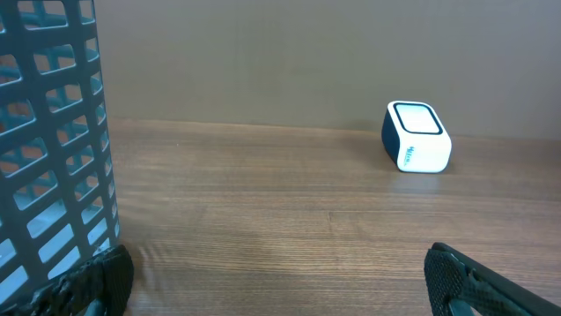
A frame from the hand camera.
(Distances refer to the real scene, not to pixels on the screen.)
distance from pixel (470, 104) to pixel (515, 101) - 9.6 cm
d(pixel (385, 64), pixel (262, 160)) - 31.6 cm
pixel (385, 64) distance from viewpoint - 57.2 cm
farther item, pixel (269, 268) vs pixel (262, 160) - pixel (262, 160)
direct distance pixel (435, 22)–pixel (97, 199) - 60.8 cm
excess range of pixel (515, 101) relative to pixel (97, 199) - 35.6 cm
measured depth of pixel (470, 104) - 61.3 cm
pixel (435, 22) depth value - 53.3 cm
